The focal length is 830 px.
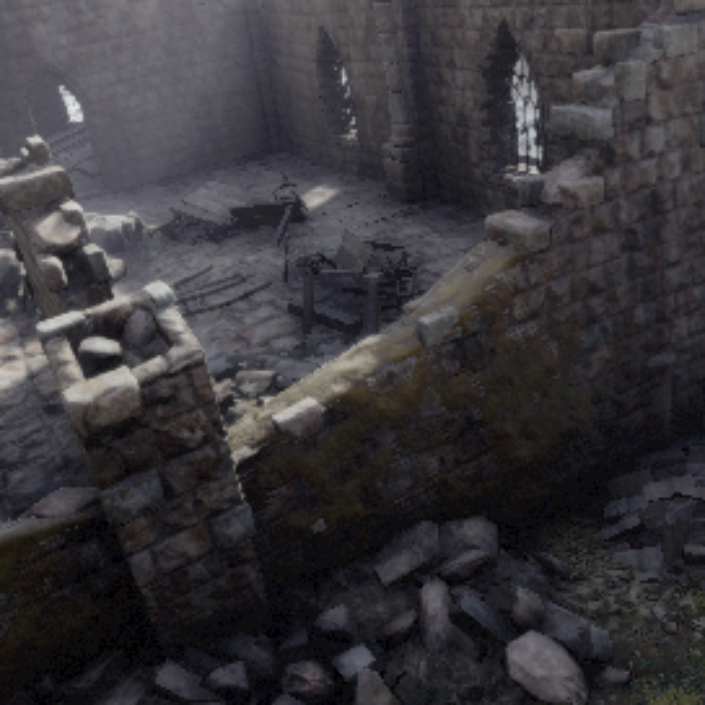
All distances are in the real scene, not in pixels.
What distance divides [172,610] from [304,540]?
1780 mm

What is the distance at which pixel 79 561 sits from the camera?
8805 millimetres

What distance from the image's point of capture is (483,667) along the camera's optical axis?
919 cm

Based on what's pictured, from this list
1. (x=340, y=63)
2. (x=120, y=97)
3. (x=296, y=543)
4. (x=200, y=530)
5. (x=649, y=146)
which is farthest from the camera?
(x=120, y=97)

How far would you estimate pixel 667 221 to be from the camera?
37.1ft

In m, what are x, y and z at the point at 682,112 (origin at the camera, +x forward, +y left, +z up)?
(10.74, -4.36, 3.15)

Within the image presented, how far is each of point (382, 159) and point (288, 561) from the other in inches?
579

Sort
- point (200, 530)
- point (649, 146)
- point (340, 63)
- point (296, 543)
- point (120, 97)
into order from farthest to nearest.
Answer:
point (120, 97) > point (340, 63) > point (649, 146) > point (296, 543) > point (200, 530)

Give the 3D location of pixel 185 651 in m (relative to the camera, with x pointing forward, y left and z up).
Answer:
(9.47, 1.87, -3.38)

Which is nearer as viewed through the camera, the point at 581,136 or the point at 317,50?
the point at 581,136

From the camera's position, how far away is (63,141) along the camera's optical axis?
1303 inches

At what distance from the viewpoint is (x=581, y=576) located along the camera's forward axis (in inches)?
424

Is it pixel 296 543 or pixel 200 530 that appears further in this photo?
pixel 296 543

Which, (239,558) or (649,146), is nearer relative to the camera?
(239,558)

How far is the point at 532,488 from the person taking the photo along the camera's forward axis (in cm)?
1159

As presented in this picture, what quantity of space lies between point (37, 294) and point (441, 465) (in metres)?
6.92

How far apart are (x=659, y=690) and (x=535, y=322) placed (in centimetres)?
459

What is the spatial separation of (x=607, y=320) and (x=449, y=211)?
8.64 metres

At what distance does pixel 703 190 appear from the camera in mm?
11387

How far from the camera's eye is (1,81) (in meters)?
24.6

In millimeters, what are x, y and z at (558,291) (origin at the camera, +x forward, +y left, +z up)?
(10828, -2732, 801)

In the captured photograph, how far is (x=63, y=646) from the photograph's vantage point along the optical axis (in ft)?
29.7

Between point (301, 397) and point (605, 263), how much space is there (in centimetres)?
454
